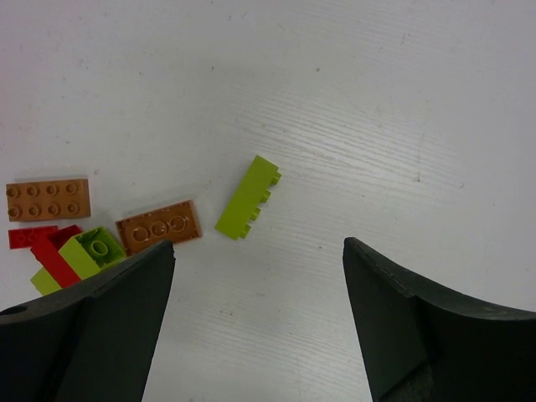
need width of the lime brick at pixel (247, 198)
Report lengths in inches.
1 inch.

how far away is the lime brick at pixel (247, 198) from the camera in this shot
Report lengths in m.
0.25 metres.

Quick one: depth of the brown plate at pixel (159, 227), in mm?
270 millimetres.

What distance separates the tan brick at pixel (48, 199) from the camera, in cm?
27 centimetres.

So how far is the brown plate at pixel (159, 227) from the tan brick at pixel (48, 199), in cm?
9 centimetres.

